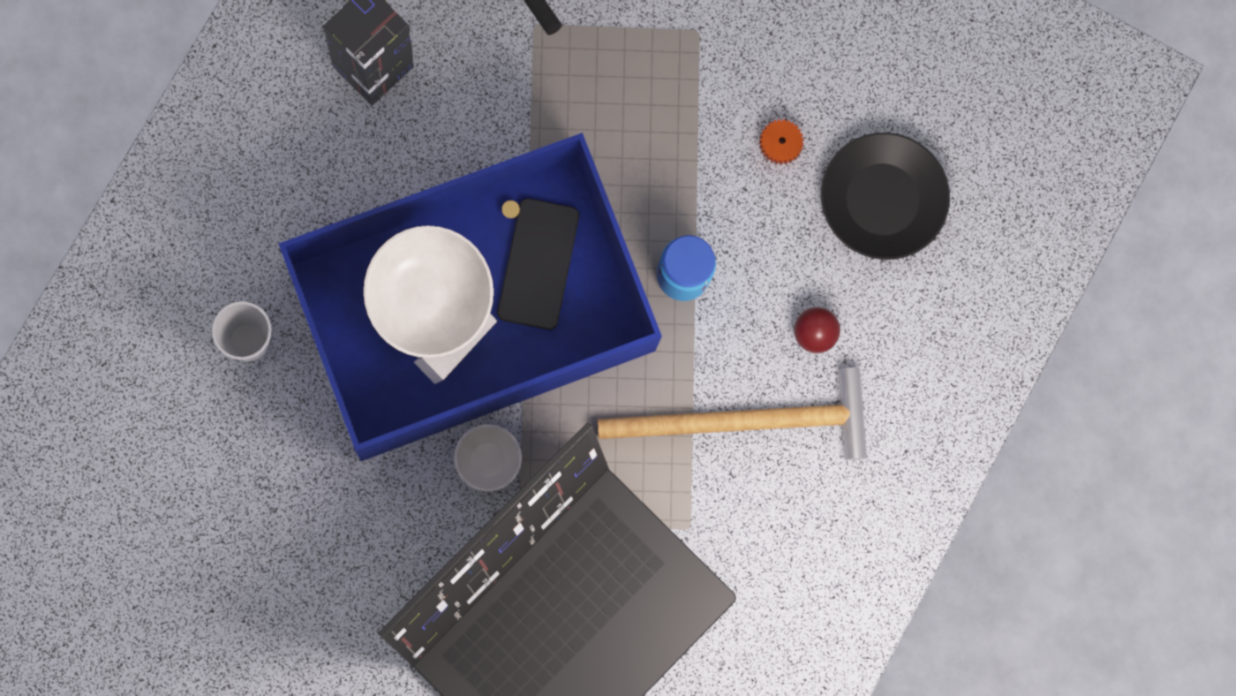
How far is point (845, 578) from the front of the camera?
9.845ft

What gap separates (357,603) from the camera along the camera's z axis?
2.967 metres

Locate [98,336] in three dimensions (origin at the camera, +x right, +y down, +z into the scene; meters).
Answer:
(-0.625, -0.014, 2.999)

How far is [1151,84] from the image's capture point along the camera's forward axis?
311.2 cm

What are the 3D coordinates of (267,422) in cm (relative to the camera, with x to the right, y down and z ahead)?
(-42.2, 9.0, 299.3)

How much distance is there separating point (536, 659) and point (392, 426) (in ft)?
1.077

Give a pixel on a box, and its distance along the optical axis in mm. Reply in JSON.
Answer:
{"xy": [369, 46], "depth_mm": 2874}

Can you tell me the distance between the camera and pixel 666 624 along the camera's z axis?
9.738 feet

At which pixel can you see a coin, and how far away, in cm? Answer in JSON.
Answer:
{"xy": [510, 209], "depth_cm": 303.3}

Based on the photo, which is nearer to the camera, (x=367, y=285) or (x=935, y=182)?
(x=367, y=285)

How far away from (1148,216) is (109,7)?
1690mm

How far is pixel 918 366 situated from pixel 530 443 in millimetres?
484

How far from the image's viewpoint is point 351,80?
9.927 feet

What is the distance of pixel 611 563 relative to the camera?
2.975m

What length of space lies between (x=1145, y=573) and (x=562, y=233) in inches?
52.95

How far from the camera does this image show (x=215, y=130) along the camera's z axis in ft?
9.985

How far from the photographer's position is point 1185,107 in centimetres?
402.4
